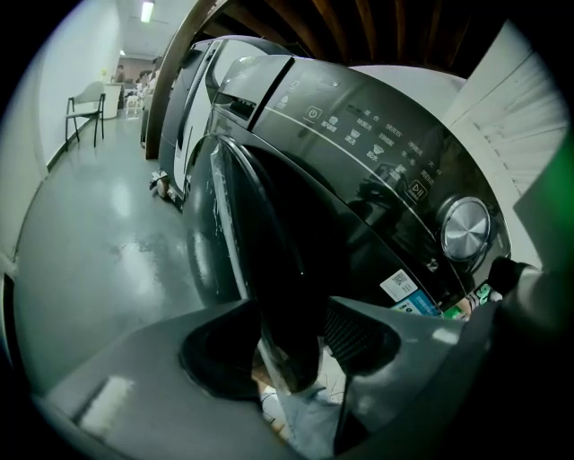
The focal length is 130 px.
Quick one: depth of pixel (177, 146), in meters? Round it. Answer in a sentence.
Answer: Along the camera's viewing axis, pixel (177, 146) is 0.49m out.
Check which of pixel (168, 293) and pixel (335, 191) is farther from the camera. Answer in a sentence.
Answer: Between pixel (168, 293) and pixel (335, 191), the greater distance from the camera belongs to pixel (168, 293).
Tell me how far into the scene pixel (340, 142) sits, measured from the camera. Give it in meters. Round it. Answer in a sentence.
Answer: By my estimate, pixel (340, 142) is 0.12m from the camera.
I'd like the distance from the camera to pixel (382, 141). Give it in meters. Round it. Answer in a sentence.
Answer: From where the picture was taken, pixel (382, 141) is about 0.10m away.
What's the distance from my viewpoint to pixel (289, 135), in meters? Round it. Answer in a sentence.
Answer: The distance between the lens and pixel (289, 135) is 0.14m.
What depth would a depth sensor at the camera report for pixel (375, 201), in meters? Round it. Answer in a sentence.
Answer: The z-distance from the camera to pixel (375, 201) is 0.12m.
